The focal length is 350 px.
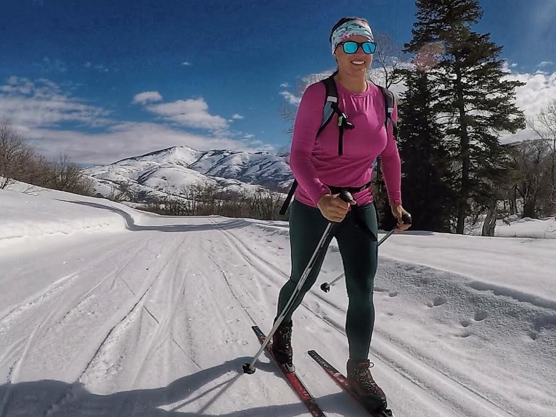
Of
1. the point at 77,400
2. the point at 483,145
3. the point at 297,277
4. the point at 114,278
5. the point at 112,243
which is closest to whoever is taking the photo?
the point at 77,400

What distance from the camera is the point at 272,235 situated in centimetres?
1117

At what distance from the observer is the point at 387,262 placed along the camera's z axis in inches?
203

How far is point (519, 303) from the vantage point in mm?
3074

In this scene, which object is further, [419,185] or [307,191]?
[419,185]

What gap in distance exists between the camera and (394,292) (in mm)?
4309

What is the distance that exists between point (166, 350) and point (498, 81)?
19482 millimetres

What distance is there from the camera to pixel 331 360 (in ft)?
8.70

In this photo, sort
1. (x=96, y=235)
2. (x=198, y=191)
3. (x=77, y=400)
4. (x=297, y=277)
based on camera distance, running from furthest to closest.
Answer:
(x=198, y=191)
(x=96, y=235)
(x=297, y=277)
(x=77, y=400)

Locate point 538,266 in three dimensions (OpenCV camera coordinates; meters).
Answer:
(2.83, 0.64, 4.17)

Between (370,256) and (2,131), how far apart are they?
23.6 m

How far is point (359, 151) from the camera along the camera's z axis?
218 cm

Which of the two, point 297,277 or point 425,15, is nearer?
point 297,277

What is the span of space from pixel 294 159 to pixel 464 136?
56.4 feet

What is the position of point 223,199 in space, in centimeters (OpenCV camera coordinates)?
(-1025, -165, 6274)

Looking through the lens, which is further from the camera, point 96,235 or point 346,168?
point 96,235

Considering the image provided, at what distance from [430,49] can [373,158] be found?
18350 millimetres

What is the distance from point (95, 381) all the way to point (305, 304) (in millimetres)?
2435

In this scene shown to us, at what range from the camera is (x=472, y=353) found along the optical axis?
2769 millimetres

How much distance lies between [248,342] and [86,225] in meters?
10.6

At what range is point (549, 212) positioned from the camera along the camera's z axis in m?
40.6

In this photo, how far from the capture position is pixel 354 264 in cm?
214

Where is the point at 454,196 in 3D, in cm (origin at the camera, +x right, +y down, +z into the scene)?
(794, -57, 1688)
